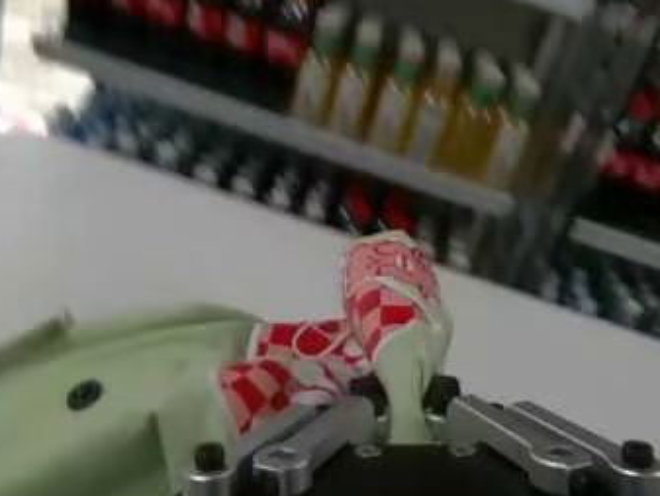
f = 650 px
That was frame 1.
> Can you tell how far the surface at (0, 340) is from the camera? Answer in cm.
About 40.0 centimetres.
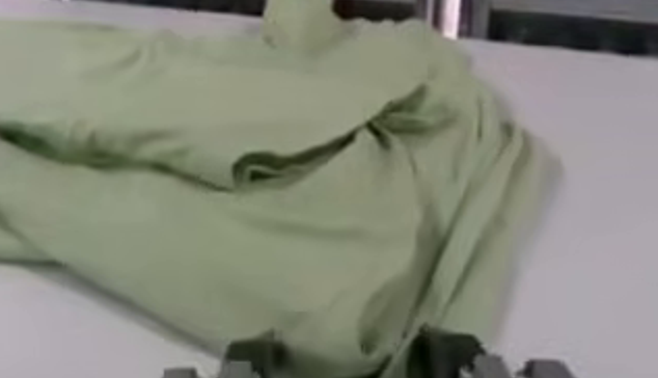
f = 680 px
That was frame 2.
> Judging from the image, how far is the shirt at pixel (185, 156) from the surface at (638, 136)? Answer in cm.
About 25.6 centimetres.
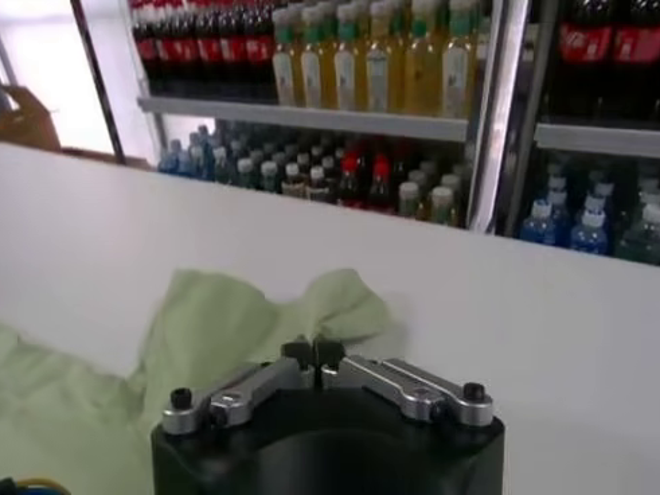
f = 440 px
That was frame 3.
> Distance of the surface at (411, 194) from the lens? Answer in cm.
About 93.2 centimetres.
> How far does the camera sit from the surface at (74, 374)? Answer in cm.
About 23.4 centimetres.
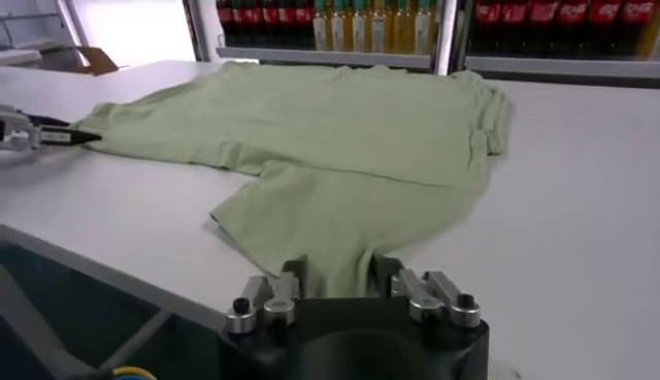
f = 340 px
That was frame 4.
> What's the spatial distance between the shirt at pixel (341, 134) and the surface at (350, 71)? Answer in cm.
About 28.3 centimetres.
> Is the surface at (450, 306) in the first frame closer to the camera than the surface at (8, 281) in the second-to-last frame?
No.
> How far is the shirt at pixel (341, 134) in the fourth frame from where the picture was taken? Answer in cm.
About 41.7 centimetres.
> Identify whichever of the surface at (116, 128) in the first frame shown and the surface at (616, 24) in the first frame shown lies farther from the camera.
The surface at (116, 128) in the first frame shown.
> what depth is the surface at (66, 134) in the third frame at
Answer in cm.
About 248.5 centimetres.
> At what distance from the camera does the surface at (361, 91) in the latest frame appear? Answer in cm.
About 56.1 centimetres.
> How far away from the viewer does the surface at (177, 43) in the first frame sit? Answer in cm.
About 112.5 centimetres.
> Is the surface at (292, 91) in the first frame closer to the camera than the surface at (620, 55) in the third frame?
No.
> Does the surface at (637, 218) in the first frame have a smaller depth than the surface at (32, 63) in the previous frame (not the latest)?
Yes.
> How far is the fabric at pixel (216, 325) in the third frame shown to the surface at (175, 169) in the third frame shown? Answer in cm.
About 107.5 centimetres.
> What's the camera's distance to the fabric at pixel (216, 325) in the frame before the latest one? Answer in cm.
About 25.3 centimetres.
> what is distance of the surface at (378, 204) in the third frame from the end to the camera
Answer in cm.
About 31.5 centimetres.
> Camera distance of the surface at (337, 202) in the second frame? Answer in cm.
About 31.8 centimetres.
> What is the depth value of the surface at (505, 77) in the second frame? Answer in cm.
About 47.1 centimetres.
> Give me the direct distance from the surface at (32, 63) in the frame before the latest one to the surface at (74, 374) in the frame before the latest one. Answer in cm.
About 279.8 centimetres.
